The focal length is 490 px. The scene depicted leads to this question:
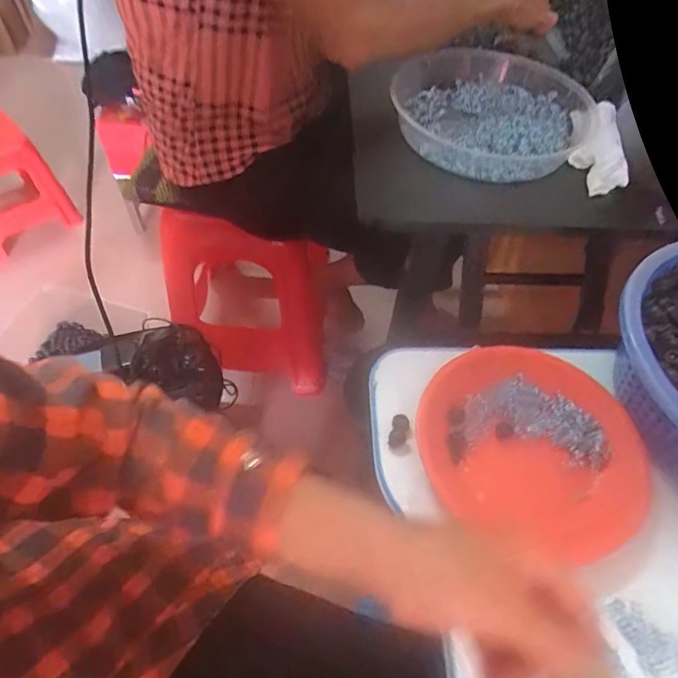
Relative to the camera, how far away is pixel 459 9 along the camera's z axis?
613mm

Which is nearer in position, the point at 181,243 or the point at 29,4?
the point at 181,243

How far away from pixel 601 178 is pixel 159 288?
1.138 metres

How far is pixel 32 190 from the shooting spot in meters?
1.430

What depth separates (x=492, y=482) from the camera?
0.426 meters

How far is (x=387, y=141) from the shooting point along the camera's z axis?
61.3 cm

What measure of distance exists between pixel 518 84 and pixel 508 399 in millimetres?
412

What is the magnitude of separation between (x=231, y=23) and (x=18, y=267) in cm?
109.3

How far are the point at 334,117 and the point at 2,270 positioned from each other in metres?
1.174

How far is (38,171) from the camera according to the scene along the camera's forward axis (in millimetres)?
1384

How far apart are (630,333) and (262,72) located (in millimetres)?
607

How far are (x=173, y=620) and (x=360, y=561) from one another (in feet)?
0.673

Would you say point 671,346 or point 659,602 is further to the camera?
point 671,346

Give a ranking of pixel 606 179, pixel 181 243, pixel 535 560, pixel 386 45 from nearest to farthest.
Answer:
pixel 535 560 → pixel 606 179 → pixel 386 45 → pixel 181 243

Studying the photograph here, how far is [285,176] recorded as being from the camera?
0.840m

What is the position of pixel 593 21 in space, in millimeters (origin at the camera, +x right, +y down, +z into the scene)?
(388, -485, 748)

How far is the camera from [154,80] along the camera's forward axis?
68.0cm

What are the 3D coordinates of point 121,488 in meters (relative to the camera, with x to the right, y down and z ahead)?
(-0.142, 0.098, 0.320)

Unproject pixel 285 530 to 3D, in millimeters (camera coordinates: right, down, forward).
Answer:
(-32, 115, 295)

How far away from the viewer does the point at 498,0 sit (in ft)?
2.074

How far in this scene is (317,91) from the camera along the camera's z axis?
31.54 inches

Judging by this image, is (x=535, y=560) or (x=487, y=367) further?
(x=487, y=367)

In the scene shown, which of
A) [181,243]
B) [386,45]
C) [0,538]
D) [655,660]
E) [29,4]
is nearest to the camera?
[655,660]
